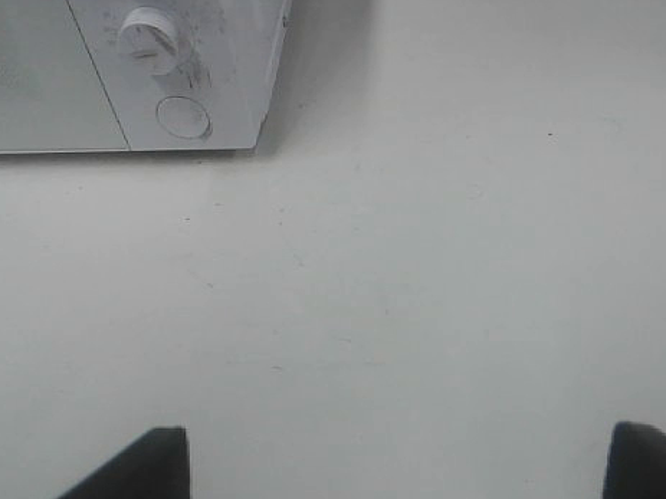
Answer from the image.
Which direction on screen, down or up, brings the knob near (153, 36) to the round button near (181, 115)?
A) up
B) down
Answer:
B
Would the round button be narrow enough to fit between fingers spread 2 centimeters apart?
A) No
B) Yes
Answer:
A
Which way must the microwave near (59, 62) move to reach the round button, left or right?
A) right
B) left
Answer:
A
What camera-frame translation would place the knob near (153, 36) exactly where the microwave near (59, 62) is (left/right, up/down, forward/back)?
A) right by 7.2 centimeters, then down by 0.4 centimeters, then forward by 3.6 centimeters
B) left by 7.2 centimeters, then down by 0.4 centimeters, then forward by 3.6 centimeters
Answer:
B
